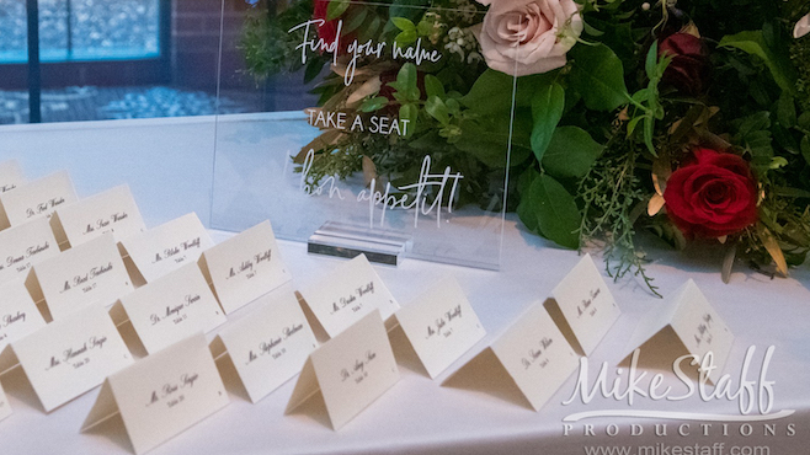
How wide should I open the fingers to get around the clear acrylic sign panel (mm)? 246 millimeters
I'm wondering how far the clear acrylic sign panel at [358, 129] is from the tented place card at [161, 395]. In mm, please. 360 millimeters
